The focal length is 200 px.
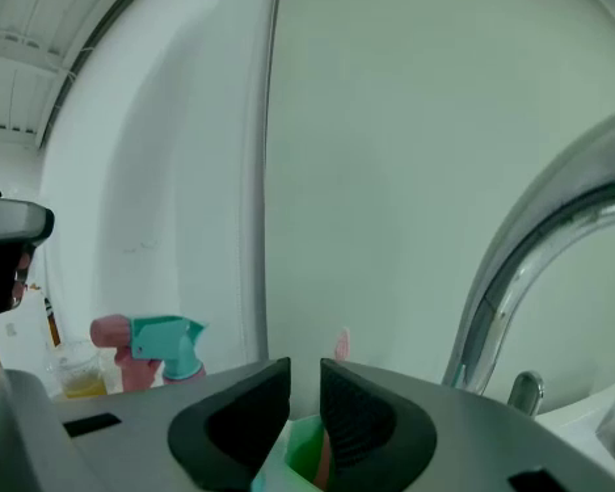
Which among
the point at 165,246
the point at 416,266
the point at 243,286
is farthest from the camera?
the point at 243,286

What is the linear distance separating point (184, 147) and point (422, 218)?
0.33 m

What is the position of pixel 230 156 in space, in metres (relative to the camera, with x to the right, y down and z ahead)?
(-0.116, -0.137, 0.281)

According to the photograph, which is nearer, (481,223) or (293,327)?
(481,223)

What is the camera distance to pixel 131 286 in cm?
24.1

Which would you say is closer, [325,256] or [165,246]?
[165,246]

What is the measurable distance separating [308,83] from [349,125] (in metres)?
0.12

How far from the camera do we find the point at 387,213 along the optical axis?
276mm

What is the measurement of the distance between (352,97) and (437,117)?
0.14m

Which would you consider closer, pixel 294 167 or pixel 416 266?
pixel 416 266

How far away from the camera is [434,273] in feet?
0.84

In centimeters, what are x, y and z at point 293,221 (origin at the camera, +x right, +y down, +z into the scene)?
(-2.3, -4.1, 32.2)

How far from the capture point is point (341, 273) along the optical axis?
298 millimetres

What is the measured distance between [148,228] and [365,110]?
36.1 cm

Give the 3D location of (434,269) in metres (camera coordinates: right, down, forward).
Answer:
(0.183, 0.031, 0.255)

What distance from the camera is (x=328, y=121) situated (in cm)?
30.3

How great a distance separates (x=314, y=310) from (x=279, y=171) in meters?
0.24

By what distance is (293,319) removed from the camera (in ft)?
1.08

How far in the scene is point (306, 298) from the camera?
32.0 cm

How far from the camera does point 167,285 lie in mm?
230

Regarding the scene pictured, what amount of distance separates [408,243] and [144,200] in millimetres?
370

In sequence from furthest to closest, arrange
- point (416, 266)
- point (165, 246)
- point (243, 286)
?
point (243, 286), point (416, 266), point (165, 246)

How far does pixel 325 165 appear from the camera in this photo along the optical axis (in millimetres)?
305
